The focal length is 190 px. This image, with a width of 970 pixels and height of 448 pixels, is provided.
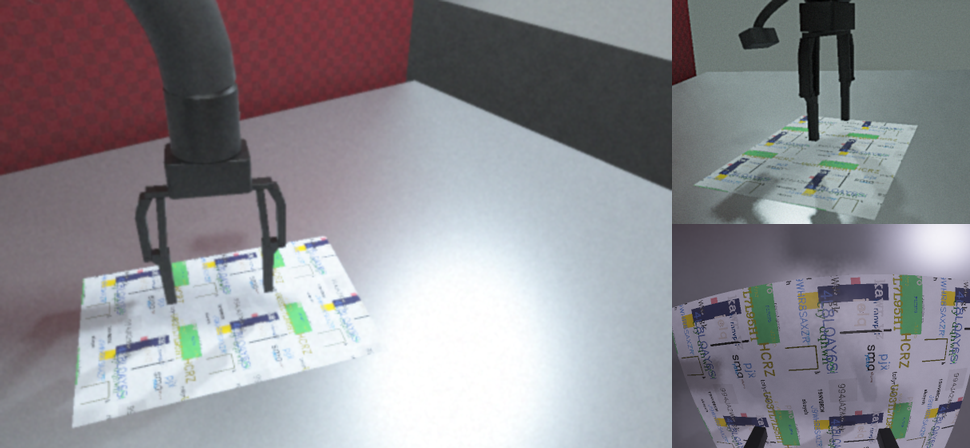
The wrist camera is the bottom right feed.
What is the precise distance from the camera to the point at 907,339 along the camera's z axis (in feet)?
0.463

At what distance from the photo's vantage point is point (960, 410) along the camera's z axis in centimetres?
15.7

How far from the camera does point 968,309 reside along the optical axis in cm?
13.1

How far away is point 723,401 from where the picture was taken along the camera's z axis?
0.165 meters

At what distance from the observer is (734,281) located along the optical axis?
13.5 cm

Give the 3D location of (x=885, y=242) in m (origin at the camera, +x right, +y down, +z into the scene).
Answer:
(0.047, -0.070, 0.124)

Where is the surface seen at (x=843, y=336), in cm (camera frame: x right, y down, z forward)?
(1.7, 0.0, 14.3)

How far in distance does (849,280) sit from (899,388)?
10.1cm

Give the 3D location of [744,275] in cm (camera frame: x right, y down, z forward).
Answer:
(-5.9, -4.8, 13.4)

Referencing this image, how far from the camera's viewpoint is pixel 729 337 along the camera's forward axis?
0.147 m

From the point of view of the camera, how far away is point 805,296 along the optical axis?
0.137m

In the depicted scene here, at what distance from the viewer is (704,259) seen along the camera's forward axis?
0.428ft

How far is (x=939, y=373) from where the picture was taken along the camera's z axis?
147 millimetres
